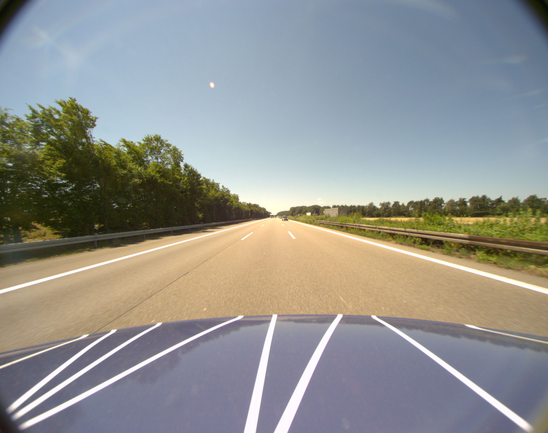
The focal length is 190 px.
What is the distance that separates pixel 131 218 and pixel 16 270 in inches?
429

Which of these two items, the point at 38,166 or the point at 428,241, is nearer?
the point at 428,241

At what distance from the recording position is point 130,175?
16.9 m

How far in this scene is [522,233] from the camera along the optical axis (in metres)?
6.02

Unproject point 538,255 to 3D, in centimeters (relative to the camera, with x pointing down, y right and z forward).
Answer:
(89, 642, 468)

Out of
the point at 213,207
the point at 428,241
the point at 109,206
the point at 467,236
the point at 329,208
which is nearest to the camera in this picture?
the point at 467,236

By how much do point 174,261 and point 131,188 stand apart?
1448 centimetres

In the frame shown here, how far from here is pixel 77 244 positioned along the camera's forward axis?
9.83 meters

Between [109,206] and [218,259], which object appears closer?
[218,259]

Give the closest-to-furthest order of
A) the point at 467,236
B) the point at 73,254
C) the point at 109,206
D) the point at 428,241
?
the point at 467,236, the point at 428,241, the point at 73,254, the point at 109,206

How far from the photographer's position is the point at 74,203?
47.3 feet

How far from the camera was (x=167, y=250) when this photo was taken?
1017 cm

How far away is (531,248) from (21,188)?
19680 mm

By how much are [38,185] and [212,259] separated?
1303 centimetres

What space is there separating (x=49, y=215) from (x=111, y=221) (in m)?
5.61

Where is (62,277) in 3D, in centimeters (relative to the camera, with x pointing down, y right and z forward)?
(177, -639, 579)

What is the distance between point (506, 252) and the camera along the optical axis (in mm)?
5284

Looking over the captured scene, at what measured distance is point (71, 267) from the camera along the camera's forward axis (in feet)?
22.9

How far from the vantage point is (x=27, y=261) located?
8533 millimetres

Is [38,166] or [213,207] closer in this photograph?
[38,166]

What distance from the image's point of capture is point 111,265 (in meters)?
7.35

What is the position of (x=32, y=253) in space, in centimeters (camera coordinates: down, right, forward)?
(173, -1204, 955)

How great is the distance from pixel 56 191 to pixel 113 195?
3557mm
